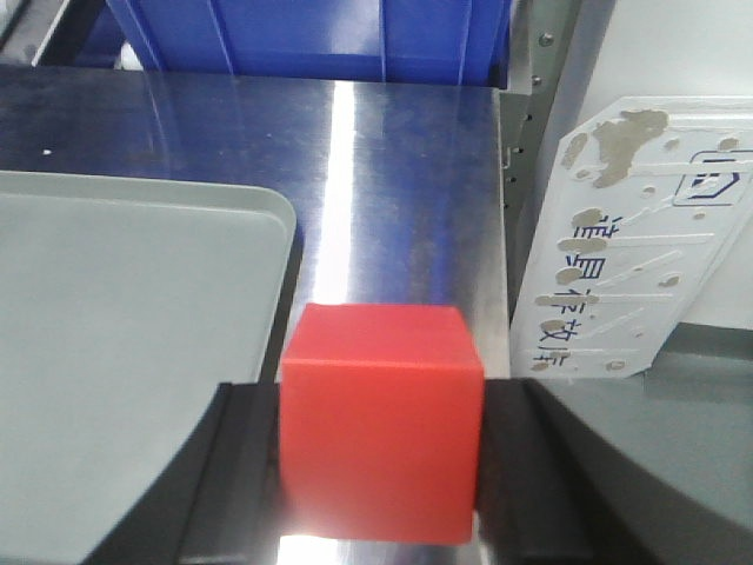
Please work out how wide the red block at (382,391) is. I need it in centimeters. about 3.5 cm
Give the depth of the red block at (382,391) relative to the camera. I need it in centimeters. about 9.4 cm
